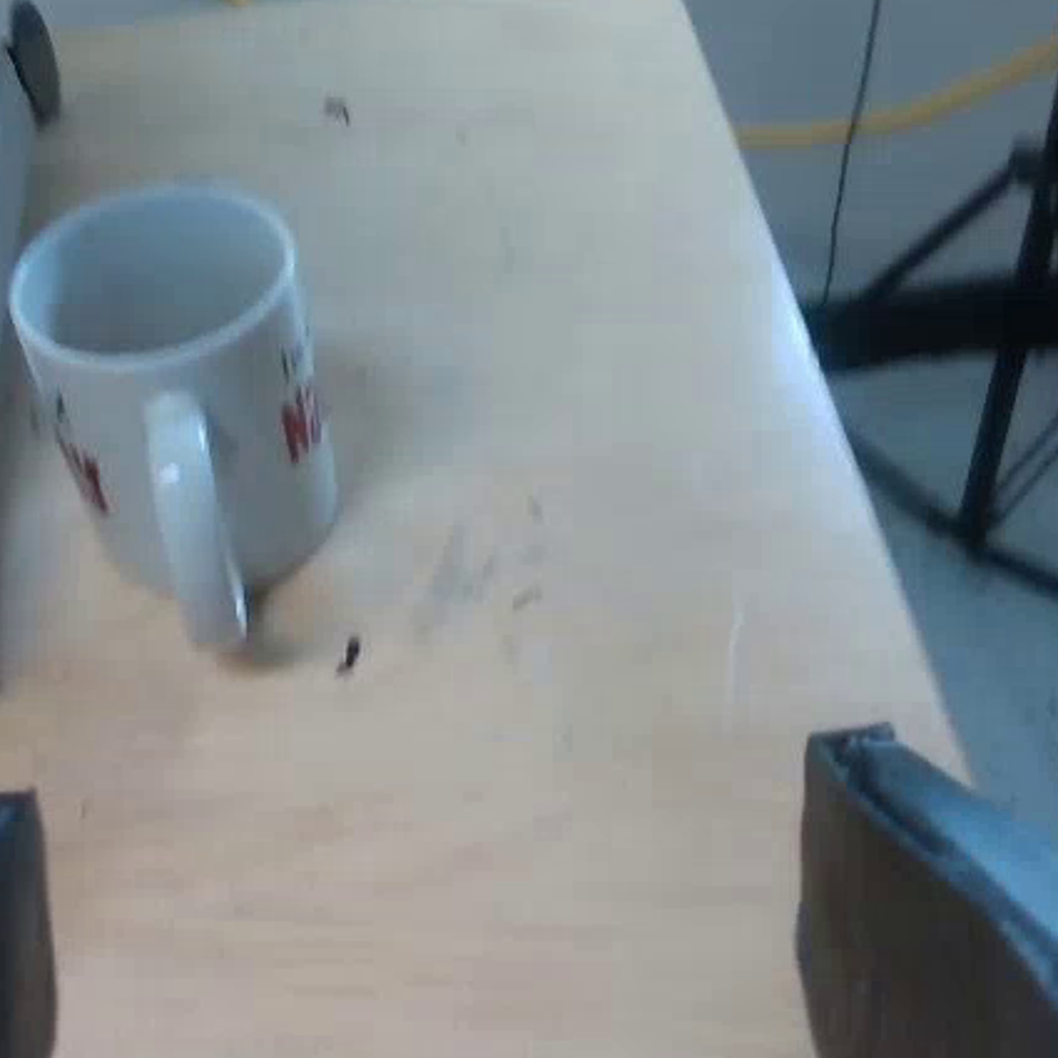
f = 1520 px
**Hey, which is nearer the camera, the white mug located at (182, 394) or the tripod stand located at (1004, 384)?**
the white mug

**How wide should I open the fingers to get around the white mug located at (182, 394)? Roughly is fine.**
about 8 cm

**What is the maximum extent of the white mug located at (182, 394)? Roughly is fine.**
about 14 cm

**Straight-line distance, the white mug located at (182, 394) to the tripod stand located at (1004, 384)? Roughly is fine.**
about 106 cm

